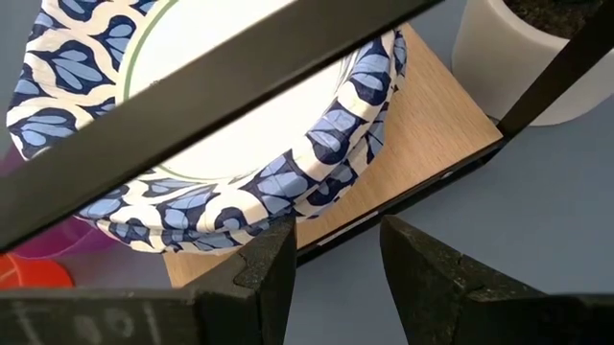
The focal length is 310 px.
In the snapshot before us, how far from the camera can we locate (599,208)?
0.180 meters

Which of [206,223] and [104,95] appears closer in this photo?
[206,223]

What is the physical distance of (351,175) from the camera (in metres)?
0.127

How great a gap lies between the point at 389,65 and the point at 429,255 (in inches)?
2.82

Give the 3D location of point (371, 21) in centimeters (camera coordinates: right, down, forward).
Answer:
(0.9, -2.4, 4.8)

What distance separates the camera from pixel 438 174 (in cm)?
16.6

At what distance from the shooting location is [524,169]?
198 mm

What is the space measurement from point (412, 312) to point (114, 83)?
19.3 cm

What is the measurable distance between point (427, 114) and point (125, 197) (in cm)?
15.8

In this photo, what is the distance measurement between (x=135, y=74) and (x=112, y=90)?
0.052 feet

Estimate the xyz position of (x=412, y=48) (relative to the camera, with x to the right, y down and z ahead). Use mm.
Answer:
(62, -78, 190)

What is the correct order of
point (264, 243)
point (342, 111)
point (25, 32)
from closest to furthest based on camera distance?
point (264, 243), point (342, 111), point (25, 32)

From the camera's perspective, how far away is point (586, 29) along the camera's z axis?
0.090m

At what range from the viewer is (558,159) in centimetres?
19.4

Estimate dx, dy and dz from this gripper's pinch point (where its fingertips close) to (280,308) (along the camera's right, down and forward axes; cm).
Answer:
(-1.8, 1.5, -3.0)

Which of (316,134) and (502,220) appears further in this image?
(502,220)

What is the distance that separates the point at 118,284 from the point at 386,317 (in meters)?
0.212

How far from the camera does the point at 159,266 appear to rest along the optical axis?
251 mm

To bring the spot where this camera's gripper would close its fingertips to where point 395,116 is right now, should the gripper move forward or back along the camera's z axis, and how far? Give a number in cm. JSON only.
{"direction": "forward", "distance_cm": 7.0}

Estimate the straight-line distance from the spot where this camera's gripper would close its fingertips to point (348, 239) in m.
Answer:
0.106

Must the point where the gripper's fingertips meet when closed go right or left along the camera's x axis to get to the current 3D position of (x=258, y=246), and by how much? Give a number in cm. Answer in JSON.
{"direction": "left", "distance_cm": 2.4}

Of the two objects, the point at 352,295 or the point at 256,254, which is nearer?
the point at 256,254

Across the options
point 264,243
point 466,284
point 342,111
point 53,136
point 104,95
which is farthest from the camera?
point 104,95

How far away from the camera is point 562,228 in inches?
7.17

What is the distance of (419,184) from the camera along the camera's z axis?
0.167 m

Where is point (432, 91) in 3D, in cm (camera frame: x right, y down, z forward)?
(7.0, -4.9, 17.9)

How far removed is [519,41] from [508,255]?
0.391ft
